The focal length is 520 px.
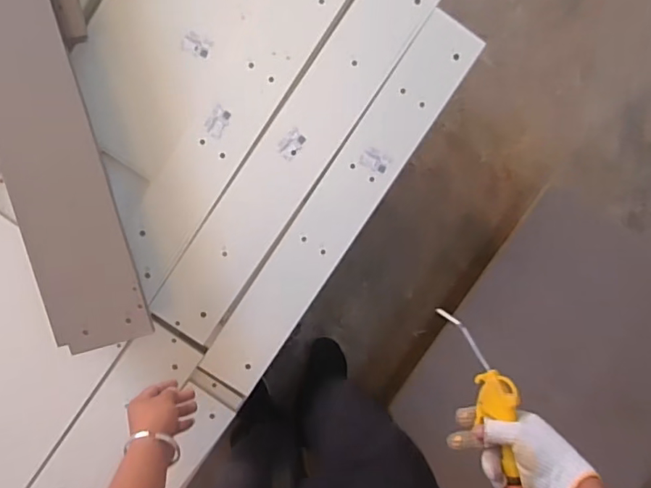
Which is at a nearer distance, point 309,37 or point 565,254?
point 309,37

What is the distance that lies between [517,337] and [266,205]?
0.761m

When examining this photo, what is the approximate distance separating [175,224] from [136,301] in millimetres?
172

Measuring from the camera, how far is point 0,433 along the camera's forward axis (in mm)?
961

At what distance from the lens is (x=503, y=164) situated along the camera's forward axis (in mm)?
1343

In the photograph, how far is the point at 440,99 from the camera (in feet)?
3.338

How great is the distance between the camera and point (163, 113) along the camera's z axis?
37.72 inches

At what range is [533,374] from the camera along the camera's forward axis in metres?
1.348

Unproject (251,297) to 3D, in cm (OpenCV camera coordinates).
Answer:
(-14.8, 10.7, 101.3)

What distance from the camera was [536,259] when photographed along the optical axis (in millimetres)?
1352

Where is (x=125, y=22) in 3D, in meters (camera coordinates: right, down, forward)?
(-0.366, -0.402, 0.942)

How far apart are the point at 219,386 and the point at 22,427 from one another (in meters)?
0.400

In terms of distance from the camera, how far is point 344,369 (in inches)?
51.14

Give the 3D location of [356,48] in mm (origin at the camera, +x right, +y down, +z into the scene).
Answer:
(52, -357, 986)

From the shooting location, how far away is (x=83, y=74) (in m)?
0.919

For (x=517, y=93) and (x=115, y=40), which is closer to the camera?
(x=115, y=40)

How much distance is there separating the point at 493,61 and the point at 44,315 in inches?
45.03

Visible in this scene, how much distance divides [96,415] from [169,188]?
473 millimetres

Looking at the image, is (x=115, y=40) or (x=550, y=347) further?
(x=550, y=347)

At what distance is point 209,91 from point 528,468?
0.792 meters

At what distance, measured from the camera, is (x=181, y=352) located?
3.248ft
